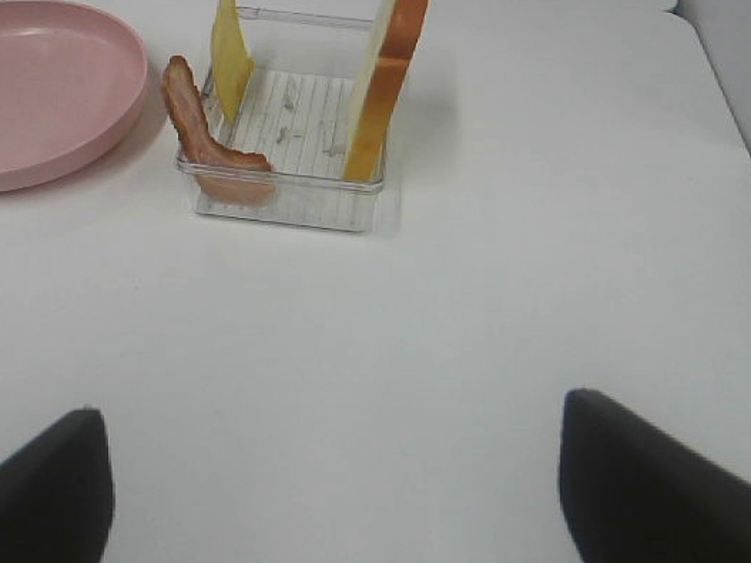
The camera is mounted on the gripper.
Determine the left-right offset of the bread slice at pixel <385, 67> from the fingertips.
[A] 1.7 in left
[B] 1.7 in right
B
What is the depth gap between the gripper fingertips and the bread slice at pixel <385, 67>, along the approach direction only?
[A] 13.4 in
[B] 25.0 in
A
